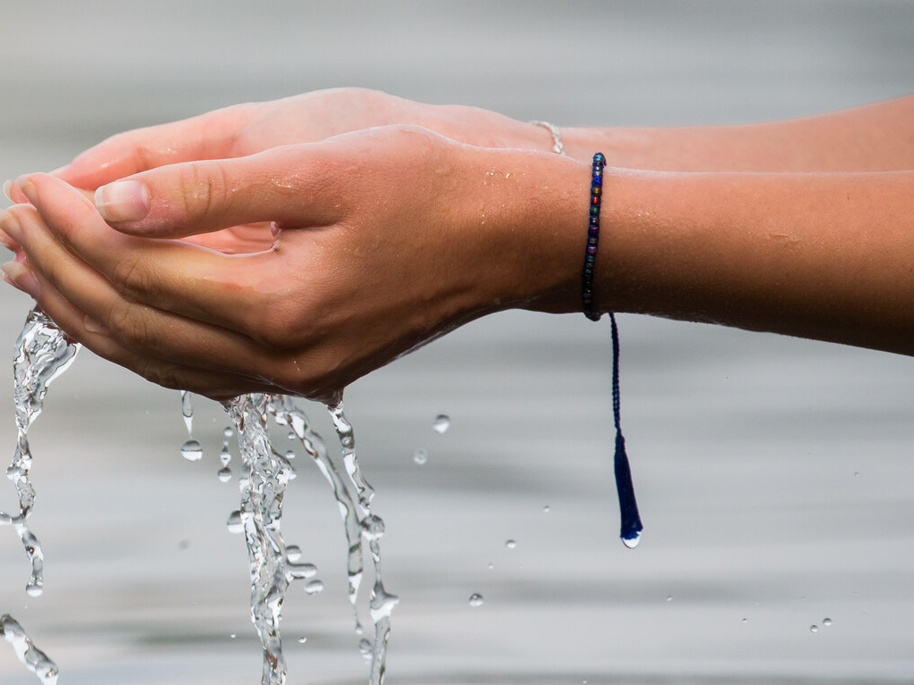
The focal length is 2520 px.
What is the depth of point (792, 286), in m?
0.692
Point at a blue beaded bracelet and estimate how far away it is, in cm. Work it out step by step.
Position in the image: (592, 313)
Edge pixels: (592, 159), (630, 547)
Size in the image = √((630 − 592)² + (547 − 159)²) = 390 px
True size ≈ 11.5 cm
Depth = focal length × true size ÷ size in the image = 2520 × 11.5 ÷ 390 = 74.3 cm
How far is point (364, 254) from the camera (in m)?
0.684
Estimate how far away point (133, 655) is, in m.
1.066
